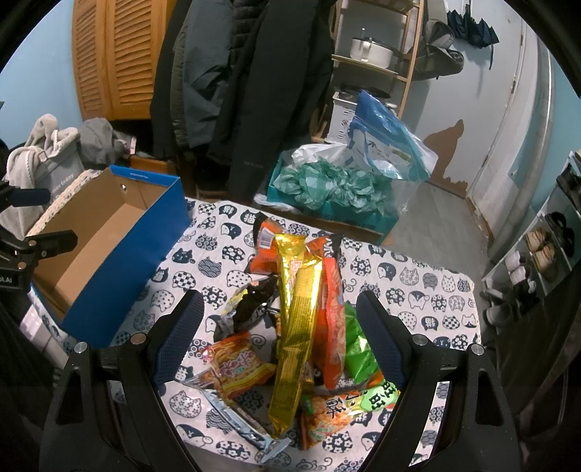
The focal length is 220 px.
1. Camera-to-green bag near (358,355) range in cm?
~24.9 cm.
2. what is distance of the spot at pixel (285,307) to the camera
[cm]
~26.9 cm.
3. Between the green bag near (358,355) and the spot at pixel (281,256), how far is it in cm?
~16.9 cm.
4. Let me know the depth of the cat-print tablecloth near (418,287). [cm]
~36.4 cm.
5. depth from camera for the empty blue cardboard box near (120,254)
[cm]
~24.8 cm.
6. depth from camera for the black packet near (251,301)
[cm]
~27.5 cm.
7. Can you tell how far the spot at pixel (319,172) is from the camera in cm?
~51.9 cm.
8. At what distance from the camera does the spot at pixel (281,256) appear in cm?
~29.5 cm.
